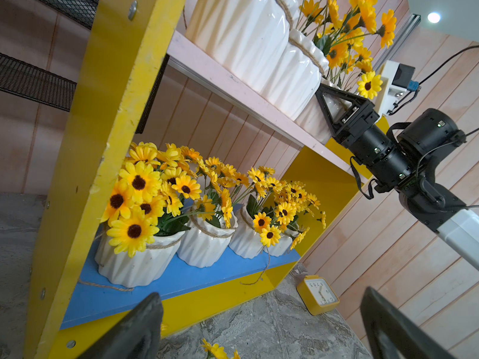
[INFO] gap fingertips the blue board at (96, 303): 23.2 centimetres
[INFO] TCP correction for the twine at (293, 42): right by 3.7 centimetres / up by 11.9 centimetres
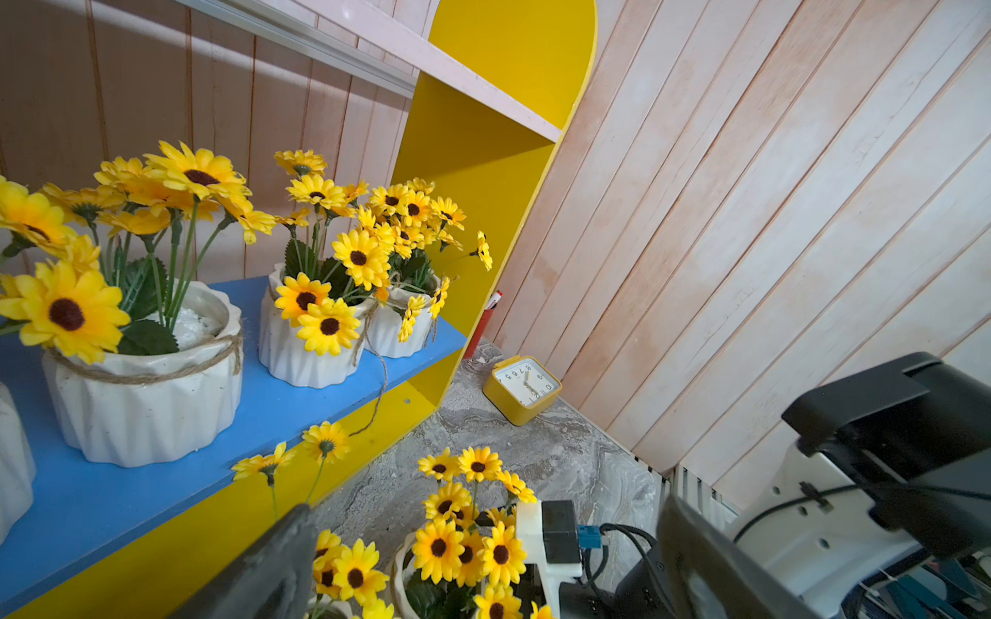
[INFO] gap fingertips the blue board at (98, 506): 24.1 centimetres
